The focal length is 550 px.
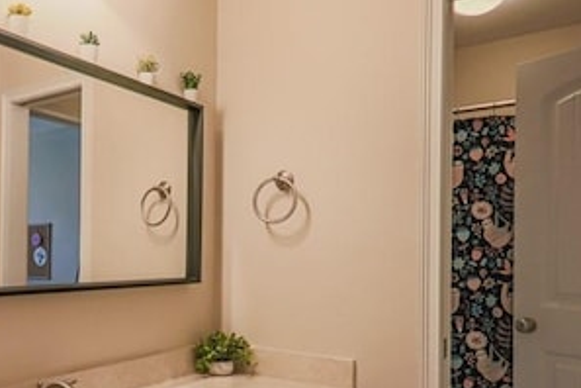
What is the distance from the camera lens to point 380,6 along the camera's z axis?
2.00 metres

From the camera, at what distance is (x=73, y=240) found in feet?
4.92

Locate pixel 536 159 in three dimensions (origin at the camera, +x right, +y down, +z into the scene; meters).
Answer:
(1.01, -0.13, 2.68)

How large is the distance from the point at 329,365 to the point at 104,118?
1.12 m

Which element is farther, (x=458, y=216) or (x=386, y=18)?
(x=458, y=216)

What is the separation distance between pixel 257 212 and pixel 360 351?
0.62 meters

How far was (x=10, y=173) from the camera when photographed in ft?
4.32

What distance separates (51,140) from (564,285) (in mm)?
2126

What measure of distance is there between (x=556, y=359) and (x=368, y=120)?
137 cm

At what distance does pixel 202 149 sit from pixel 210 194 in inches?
7.4

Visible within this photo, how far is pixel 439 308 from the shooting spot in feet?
5.94

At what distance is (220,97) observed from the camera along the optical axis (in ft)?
7.34

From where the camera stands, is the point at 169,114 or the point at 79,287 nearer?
the point at 79,287

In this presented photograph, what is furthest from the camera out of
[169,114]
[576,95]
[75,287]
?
[576,95]

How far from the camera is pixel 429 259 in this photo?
1820 mm

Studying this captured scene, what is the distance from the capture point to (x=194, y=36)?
6.99 feet

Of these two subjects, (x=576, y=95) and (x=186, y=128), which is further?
(x=576, y=95)

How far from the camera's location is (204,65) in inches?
85.7

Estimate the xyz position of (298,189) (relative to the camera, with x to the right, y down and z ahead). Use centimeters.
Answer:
(1, -1, 205)

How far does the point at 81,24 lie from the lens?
161cm

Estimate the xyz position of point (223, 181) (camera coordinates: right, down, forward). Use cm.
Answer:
(-28, -5, 219)

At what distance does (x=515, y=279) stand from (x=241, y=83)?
1.50 meters

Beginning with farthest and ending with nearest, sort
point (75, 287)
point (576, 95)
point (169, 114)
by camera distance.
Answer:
point (576, 95) > point (169, 114) > point (75, 287)
